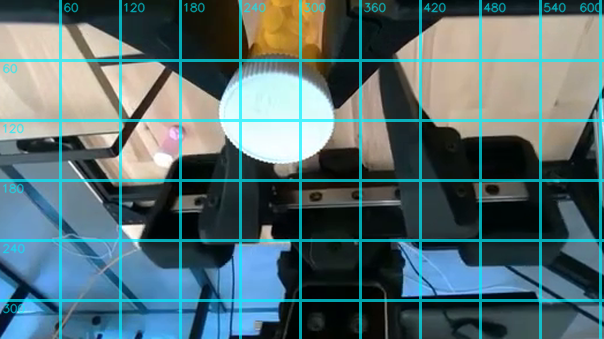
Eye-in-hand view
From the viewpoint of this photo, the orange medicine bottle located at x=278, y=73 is 0.08 m away.
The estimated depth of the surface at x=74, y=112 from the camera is 0.34 m.
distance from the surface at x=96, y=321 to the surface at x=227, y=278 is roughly 1.35 m
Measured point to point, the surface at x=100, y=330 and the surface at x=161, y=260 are 3.67 m apart.
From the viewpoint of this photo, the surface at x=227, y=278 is 2.51 m away.
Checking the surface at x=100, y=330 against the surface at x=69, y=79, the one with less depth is the surface at x=69, y=79.
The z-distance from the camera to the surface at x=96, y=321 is 3.05 m.
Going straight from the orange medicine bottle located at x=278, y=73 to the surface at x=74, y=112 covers 0.33 m.
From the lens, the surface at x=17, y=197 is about 2.07 m away.
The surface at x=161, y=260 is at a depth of 0.18 m.
